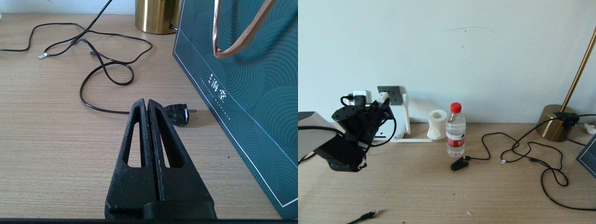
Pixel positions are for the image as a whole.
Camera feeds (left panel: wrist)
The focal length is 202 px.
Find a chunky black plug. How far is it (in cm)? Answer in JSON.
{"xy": [178, 114], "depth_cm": 28.0}
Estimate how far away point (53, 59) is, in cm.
39.9
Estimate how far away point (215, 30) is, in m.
0.215
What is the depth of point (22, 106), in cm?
31.4
